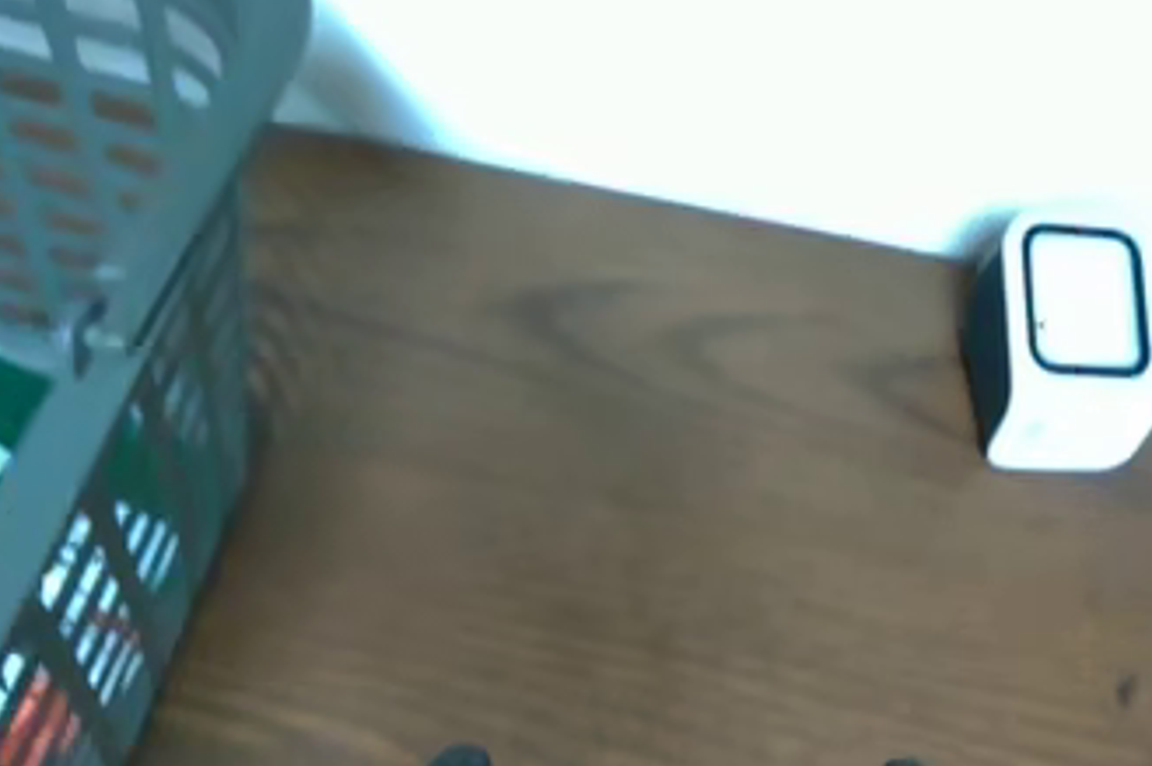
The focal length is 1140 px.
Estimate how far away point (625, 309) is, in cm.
64.3
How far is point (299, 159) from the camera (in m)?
0.65
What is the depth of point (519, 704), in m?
0.52
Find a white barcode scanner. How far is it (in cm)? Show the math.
Location: (1059, 313)
Opposite edges: (1064, 218), (1064, 470)
Size in pixels = 470 - 218 = 252 px
Physical size ≈ 13.7 cm
Distance = focal length · physical size / size in pixels = 1140 · 13.7 / 252 = 62.0 cm
